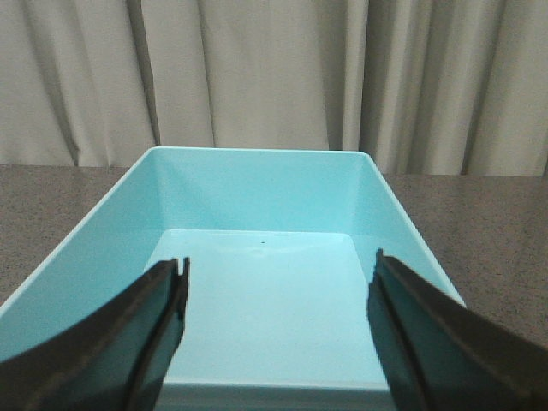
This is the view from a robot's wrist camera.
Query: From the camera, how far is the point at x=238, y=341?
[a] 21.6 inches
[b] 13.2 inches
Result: b
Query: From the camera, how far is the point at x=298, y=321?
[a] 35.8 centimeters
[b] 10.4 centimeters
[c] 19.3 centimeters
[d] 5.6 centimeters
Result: a
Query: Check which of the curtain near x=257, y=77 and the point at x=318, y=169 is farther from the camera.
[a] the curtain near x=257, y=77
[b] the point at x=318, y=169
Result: a
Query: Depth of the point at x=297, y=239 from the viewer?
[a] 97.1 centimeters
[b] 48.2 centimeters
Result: b
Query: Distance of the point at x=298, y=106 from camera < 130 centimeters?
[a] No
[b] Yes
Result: b
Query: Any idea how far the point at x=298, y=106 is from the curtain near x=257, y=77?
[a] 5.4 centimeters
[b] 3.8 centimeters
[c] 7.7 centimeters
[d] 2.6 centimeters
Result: c
